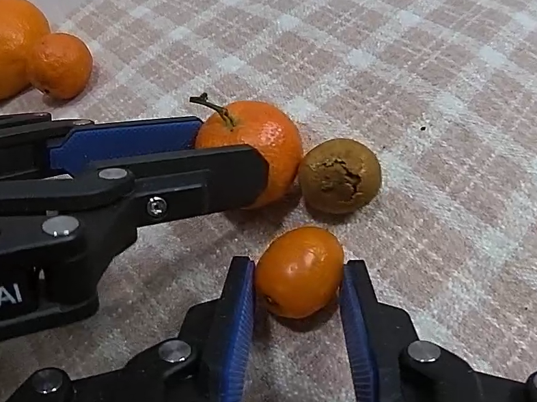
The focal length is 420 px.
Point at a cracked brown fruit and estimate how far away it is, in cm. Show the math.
Pixel: (341, 175)
Edge pixels: (299, 184), (381, 169)
Span in the image = √((381 - 299)² + (184 - 169)²) = 83 px
True span ≈ 2.7 cm
Distance from the camera = focal length · true span / span in the image = 420 · 2.7 / 83 = 13.7 cm
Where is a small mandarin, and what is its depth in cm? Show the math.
Pixel: (298, 269)
Edge pixels: (292, 321), (305, 226)
Span in the image = √((305 - 292)² + (321 - 226)²) = 96 px
True span ≈ 2.8 cm
Distance from the camera = focal length · true span / span in the image = 420 · 2.8 / 96 = 12.2 cm
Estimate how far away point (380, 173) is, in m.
0.139
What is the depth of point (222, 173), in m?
0.115
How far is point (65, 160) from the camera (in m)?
0.125
